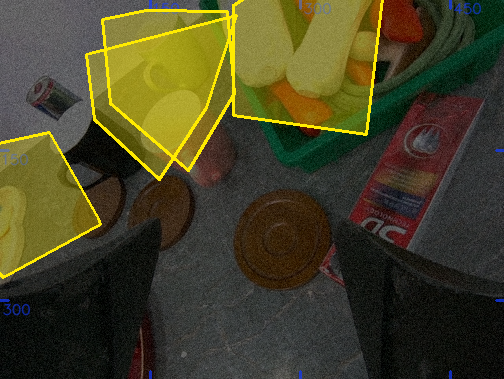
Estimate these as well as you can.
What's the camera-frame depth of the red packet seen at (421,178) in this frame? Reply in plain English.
Roughly 0.260 metres.
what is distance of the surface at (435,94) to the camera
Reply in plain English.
The camera is 0.282 metres from the surface at (435,94).
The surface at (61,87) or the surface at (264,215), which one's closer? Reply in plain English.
That's the surface at (264,215).
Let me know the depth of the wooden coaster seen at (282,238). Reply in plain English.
0.331 metres or so.
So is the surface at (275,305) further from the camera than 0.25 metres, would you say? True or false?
true
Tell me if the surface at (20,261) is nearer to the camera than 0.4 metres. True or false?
false
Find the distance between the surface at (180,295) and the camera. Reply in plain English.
The camera is 0.369 metres from the surface at (180,295).
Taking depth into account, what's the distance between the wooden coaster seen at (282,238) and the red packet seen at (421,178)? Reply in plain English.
roughly 0.146 metres
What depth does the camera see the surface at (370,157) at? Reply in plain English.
I'd say 0.330 metres.
